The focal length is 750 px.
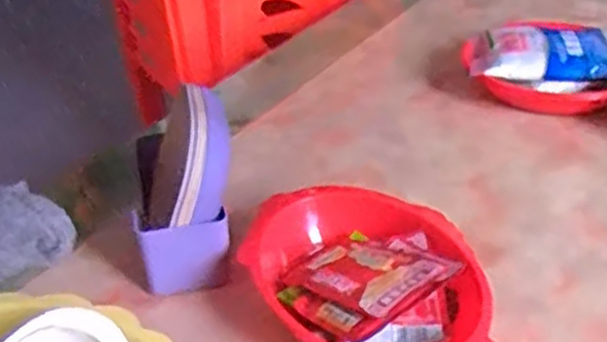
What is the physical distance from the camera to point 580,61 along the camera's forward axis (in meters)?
0.771

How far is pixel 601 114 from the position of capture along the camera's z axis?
76.1cm

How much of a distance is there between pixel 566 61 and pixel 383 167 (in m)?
0.231

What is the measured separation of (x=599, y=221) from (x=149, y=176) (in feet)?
1.242

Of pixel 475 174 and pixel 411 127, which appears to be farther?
pixel 411 127

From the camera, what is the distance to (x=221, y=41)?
134.0cm

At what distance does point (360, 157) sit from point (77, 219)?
270 millimetres

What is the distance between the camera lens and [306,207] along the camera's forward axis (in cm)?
57.2

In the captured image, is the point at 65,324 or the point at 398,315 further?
the point at 398,315

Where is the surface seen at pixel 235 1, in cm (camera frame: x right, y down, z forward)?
(-11.8, -29.4, 129.4)

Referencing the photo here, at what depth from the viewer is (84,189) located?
0.673 metres

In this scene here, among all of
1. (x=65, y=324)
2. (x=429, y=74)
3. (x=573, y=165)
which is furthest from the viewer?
(x=429, y=74)

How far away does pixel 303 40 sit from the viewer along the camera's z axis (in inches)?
39.21

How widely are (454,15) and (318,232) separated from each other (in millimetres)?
574

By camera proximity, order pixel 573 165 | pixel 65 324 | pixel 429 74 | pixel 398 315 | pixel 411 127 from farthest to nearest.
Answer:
pixel 429 74, pixel 411 127, pixel 573 165, pixel 398 315, pixel 65 324

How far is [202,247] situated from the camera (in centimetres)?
55.0

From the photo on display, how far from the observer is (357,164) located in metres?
0.722

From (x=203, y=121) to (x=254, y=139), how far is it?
215mm

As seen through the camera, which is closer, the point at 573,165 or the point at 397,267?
the point at 397,267

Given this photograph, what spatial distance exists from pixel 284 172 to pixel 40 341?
1.067ft

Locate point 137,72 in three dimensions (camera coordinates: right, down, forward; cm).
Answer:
(-40.1, -23.8, 180.9)

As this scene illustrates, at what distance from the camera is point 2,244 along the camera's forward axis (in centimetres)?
57.6

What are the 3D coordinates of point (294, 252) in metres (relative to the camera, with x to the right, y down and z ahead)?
(-0.007, 0.060, 0.559)
